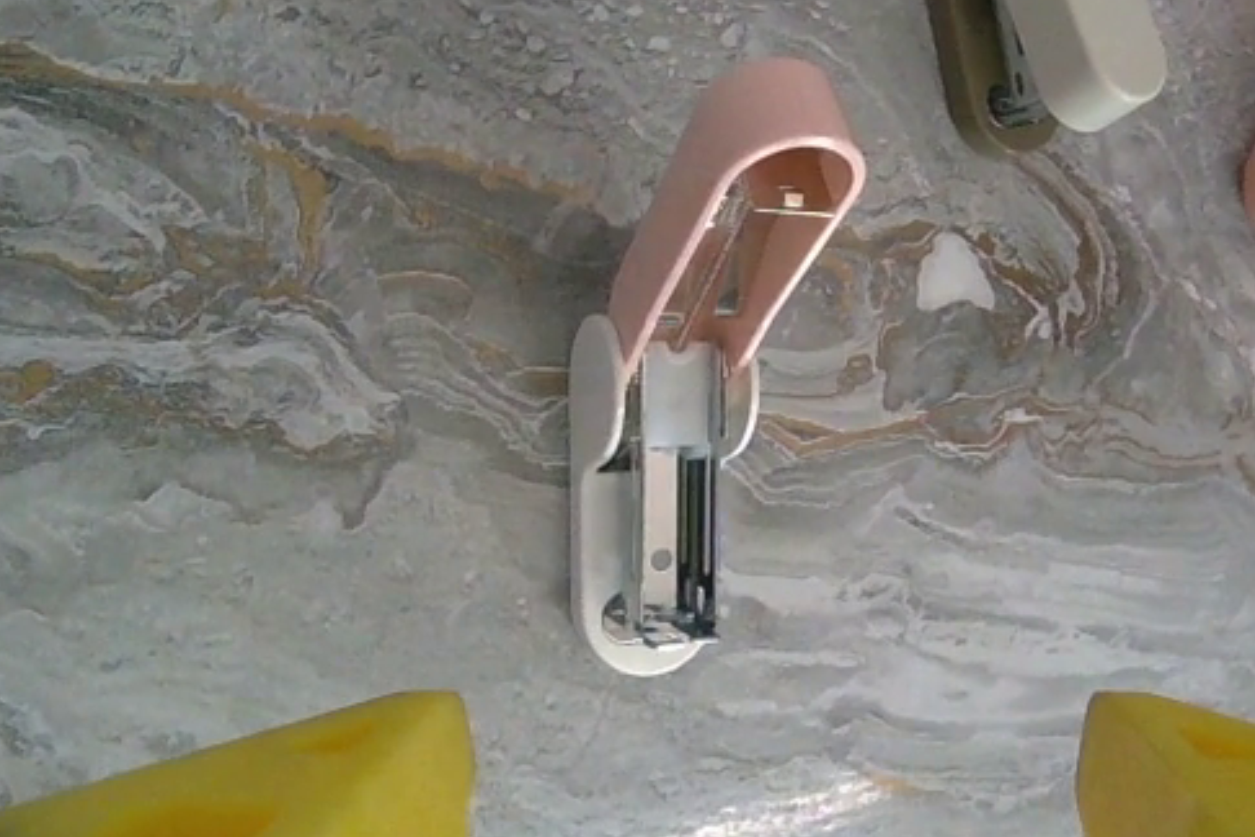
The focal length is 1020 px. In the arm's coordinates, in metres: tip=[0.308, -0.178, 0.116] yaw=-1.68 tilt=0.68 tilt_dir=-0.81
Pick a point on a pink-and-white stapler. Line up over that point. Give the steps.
Pink-and-white stapler: at (667, 497)
Spot straight below the gripper: (515, 587)
Gap right in the picture ≈ 0.022 m
Gap up in the picture ≈ 0.018 m
Picture right, in the arm's axes = (cos(yaw), sin(yaw)) = (cos(-1.68), sin(-1.68)) = (-0.109, -0.994)
Picture up, in the arm's axes = (-sin(yaw), cos(yaw)) = (0.994, -0.109)
Move = gap right × picture right + gap up × picture up = 0.022 × (-0.109, -0.994) + 0.018 × (0.994, -0.109) = (0.015, -0.024) m
Target = tip + move = (0.308, -0.178) + (0.015, -0.024) = (0.323, -0.202) m
Length of the move = √(0.015² + (-0.024)²) = 0.028 m
Lined up to begin with (within 0.02 m)? 0.028 ≥ 0.02, so no
